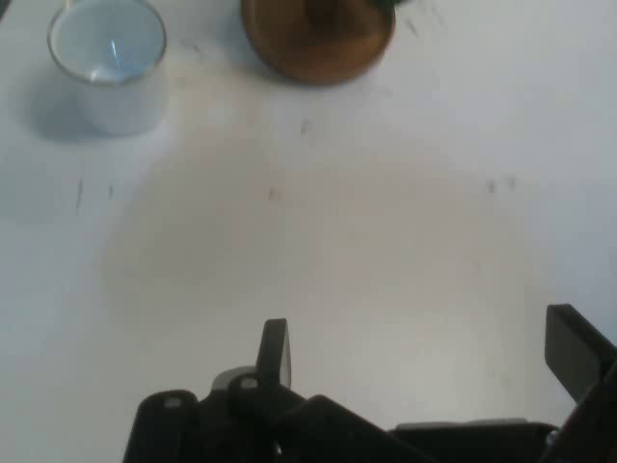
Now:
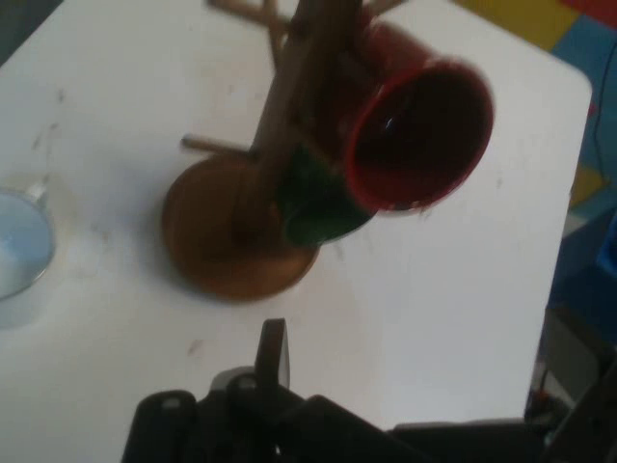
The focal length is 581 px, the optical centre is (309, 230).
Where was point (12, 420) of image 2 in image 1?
[162, 206]
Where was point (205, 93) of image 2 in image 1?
out of view
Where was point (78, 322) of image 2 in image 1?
[193, 121]
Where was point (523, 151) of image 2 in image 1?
out of view
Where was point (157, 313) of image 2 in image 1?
[260, 103]
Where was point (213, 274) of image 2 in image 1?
[301, 60]
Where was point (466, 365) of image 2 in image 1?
[556, 103]
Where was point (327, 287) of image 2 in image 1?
[408, 59]
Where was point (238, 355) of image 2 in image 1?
[343, 127]
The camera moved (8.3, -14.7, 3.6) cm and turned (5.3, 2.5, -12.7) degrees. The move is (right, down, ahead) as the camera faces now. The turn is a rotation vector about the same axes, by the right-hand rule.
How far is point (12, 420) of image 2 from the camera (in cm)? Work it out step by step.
In image 1: (162, 206)
Lens distortion: small
Without the rotation = (162, 206) rotated by (-5.3, -2.5, 12.7) degrees = (138, 224)
Parallax in y = 224 - 420 = -196 px
Pixels from centre = 224 - 230 = -6 px
Depth = (focal length * move down - pixels from centre * move ahead) / parallax = (581 * (-14.7) - (-6) * 3.6) / (-196) = (-8540.7 - (-21.6)) / (-196) = -8519.1 / (-196) = 43.5 cm
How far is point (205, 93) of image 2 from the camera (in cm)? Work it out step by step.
In image 1: out of view, so can't triangulate
Estimated depth ~ 60.6 cm
